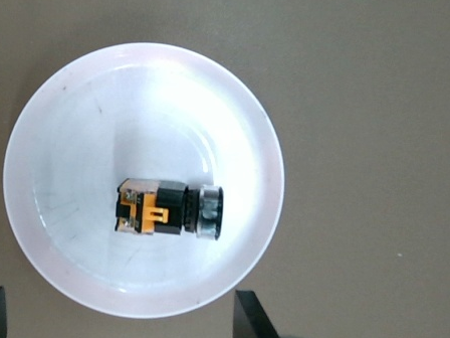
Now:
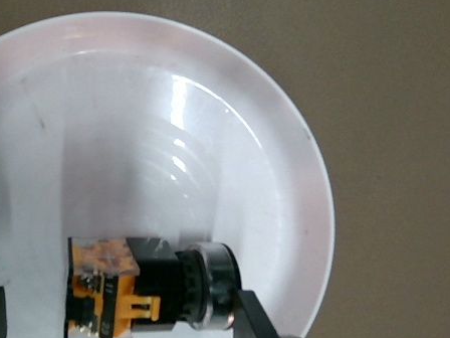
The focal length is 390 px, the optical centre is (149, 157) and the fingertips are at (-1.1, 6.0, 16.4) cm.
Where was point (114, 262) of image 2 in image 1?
[146, 187]
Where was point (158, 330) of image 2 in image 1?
[170, 233]
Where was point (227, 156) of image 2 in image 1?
[218, 131]
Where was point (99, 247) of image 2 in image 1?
[136, 182]
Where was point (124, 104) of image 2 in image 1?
[150, 97]
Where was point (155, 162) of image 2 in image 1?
[170, 134]
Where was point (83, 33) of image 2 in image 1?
[126, 54]
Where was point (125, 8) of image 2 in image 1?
[151, 39]
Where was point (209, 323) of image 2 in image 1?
[201, 227]
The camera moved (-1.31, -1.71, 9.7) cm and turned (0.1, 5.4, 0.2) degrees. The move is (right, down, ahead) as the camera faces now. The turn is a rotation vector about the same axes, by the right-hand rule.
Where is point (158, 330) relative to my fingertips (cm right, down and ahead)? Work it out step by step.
Match in image 1: (170, 233)
Lens distortion: small
With the camera's turn undone = (170, 233) rotated by (-0.1, -5.4, -0.2) degrees = (133, 234)
Parallax in y = 234 − 330 = -96 px
Pixels from centre = 234 − 157 = 77 px
Depth = (focal length × move down − pixels from centre × move ahead) / parallax = (390 × (-1.71) − 77 × 9.7) / (-96) = (-666.9 − 746.9) / (-96) = -1413.8 / (-96) = 14.7 cm
Right of the camera = (x − centre x) × depth / focal length = (158 − 149) × 14.7 / 390 = 0.3 cm
Down from the camera = (y − centre y) × depth / focal length = (330 − 157) × 14.7 / 390 = 6.5 cm
Offset = (right, down, depth) − fingertips = (0.3, 6.5, 14.7) − (-1.1, 6.0, 16.4) = (1.4, 0.5, -1.7) cm
If I closed now, would that point be between the fingertips? yes
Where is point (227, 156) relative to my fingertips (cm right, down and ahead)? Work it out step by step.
Match in image 1: (218, 131)
Lens distortion: small
With the camera's turn undone = (218, 131) rotated by (-0.1, -5.4, -0.2) degrees = (181, 132)
Parallax in x = 181 − 227 = -46 px
Pixels from centre = 181 − 149 = 32 px
Depth = (focal length × move right − pixels from centre × move ahead) / parallax = (390 × (-1.31) − 32 × 9.7) / (-46) = (-510.9 − 310.4) / (-46) = -821.3 / (-46) = 17.9 cm
Right of the camera = (x − centre x) × depth / focal length = (227 − 149) × 17.9 / 390 = 3.6 cm
Down from the camera = (y − centre y) × depth / focal length = (156 − 157) × 17.9 / 390 = 0.0 cm
Offset = (right, down, depth) − fingertips = (3.6, 0.0, 17.9) − (-1.1, 6.0, 16.4) = (4.7, -6.0, 1.5) cm
If I closed now, would that point be between the fingertips? no
